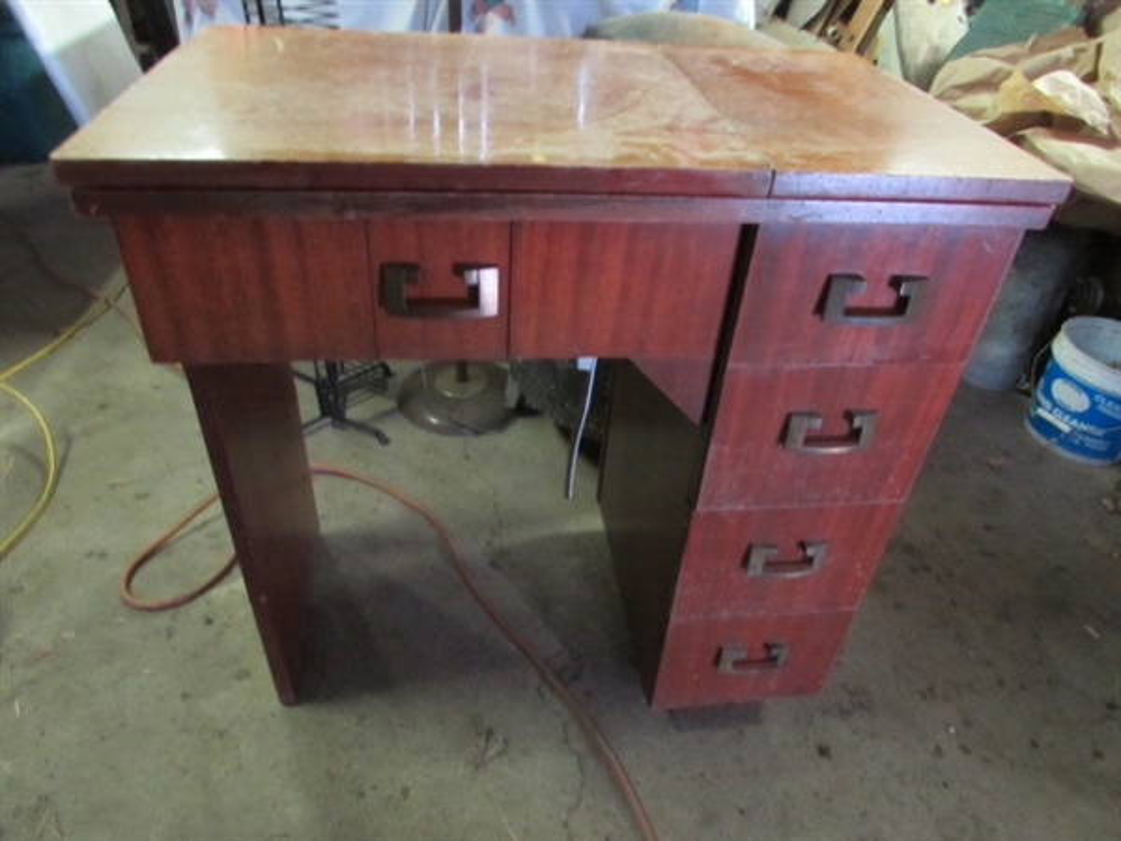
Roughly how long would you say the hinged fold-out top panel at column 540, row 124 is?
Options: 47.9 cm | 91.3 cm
91.3 cm

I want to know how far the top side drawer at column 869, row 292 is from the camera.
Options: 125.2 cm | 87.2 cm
87.2 cm

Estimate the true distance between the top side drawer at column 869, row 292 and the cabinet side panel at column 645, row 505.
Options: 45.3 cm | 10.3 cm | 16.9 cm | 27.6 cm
45.3 cm

